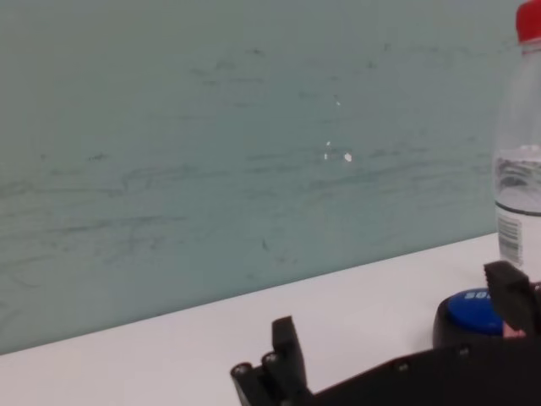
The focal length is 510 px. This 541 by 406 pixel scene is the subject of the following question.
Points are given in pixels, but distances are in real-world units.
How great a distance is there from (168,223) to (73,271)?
9.6 centimetres

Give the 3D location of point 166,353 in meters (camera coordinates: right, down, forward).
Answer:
(-0.092, 0.118, 0.427)

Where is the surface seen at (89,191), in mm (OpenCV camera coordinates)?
(-170, -19, 464)

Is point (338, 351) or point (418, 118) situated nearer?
point (338, 351)

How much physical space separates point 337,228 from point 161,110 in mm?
224

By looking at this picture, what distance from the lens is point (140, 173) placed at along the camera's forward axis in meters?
0.476

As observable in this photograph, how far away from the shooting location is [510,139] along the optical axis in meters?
0.256

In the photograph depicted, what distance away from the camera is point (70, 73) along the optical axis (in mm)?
440

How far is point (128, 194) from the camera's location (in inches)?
18.72

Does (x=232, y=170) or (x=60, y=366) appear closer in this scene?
(x=60, y=366)

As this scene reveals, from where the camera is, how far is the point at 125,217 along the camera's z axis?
0.479 meters

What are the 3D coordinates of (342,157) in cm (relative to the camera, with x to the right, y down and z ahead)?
(7.0, -5.9, 54.4)

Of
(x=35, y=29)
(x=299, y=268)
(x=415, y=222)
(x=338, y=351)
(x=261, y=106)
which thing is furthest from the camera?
(x=415, y=222)

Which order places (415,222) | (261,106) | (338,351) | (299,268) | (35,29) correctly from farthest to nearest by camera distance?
(415,222) → (299,268) → (261,106) → (35,29) → (338,351)

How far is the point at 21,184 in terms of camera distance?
444mm

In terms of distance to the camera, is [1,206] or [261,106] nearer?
[1,206]

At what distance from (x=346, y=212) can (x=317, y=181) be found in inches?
1.98

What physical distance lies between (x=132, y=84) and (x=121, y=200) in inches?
4.17

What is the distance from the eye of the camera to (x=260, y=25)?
48.8 centimetres

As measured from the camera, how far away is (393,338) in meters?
0.406

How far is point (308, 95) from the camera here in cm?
51.8

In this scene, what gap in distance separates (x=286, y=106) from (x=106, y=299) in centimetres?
25.8

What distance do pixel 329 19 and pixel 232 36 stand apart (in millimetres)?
102
